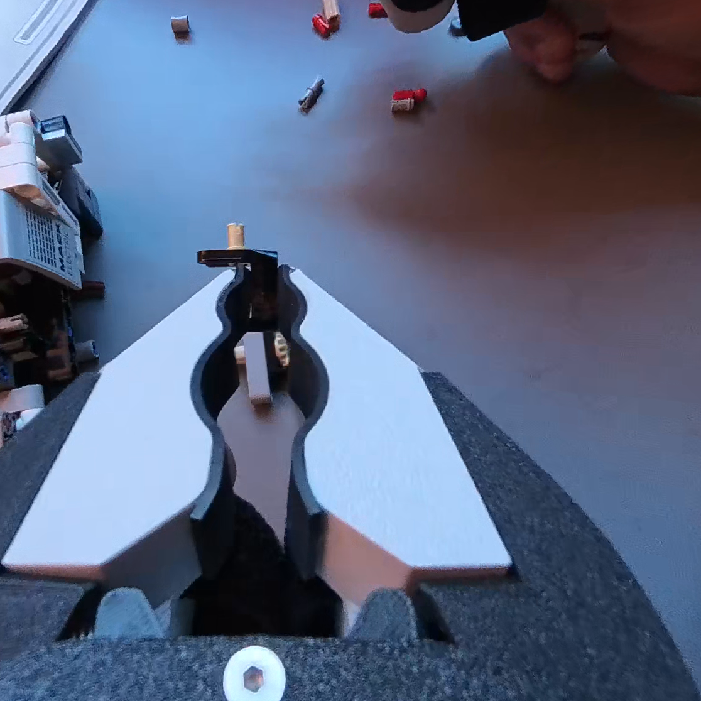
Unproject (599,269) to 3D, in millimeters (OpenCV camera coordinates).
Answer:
(96, -34, 224)

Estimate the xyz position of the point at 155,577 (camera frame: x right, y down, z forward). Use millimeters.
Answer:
(-26, 30, 65)

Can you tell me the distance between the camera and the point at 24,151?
5.58 inches

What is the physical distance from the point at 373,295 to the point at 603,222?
10.1 centimetres

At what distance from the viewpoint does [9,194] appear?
13.9 centimetres

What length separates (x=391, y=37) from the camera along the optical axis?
248mm

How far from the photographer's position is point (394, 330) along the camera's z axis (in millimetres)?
208

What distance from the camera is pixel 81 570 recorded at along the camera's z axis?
0.195 feet

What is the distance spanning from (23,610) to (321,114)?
0.748 ft

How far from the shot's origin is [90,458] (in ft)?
0.240

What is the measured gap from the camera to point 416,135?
234 millimetres

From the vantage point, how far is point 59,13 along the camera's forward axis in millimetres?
230

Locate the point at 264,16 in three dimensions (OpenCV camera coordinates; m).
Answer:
(-0.045, -0.170, 0.245)

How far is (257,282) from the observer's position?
0.144 meters
